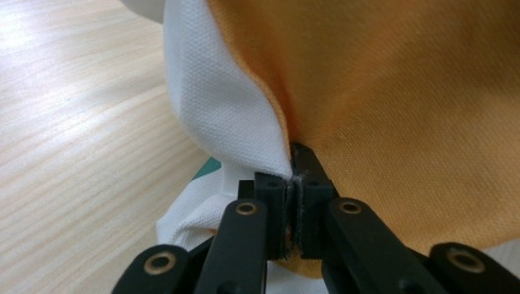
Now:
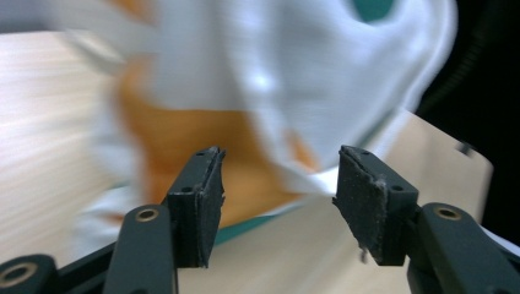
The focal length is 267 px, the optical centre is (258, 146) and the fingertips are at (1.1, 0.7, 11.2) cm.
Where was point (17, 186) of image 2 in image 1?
[72, 178]
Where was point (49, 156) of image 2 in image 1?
[106, 130]
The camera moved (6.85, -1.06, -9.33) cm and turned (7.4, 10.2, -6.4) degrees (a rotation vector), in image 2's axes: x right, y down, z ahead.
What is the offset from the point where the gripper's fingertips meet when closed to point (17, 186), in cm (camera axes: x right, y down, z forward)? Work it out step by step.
In image 1: (72, 178)
Lens distortion: small
Without the rotation = (72, 178) rotated by (-7.4, -10.2, 6.4) degrees = (-20, 194)
Disparity in x = -20 - 17 = -37 px
Pixels from centre = -20 - 258 = -278 px
Depth = (focal length · move right - pixels from centre · move ahead) / disparity = (267 · 6.85 - (-278) · (-9.33)) / (-37) = (1828.95 - 2593.74) / (-37) = -764.79 / (-37) = 20.7 cm
Right of the camera ≈ -19.0 cm
Down from the camera ≈ 3.1 cm
Offset = (right, down, depth) - fingertips = (-19.0, 3.1, 20.7) - (1.1, 0.7, 11.2) = (-20.1, 2.4, 9.5) cm
Between the fingers? no
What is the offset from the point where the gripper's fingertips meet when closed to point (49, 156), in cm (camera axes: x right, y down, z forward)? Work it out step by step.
In image 1: (106, 130)
Lens distortion: small
Without the rotation = (106, 130) rotated by (-7.4, -10.2, 6.4) degrees = (37, 143)
Disparity in y = 143 - 156 = -13 px
Pixels from centre = 143 - 146 = -3 px
Depth = (focal length · move down - pixels from centre · move ahead) / disparity = (267 · (-1.06) - (-3) · (-9.33)) / (-13) = (-283.02 - 27.99) / (-13) = -311.01 / (-13) = 23.9 cm
Right of the camera ≈ -19.0 cm
Down from the camera ≈ 0.9 cm
Offset = (right, down, depth) - fingertips = (-19.0, 0.9, 23.9) - (1.1, 0.7, 11.2) = (-20.1, 0.2, 12.7) cm
Between the fingers? no
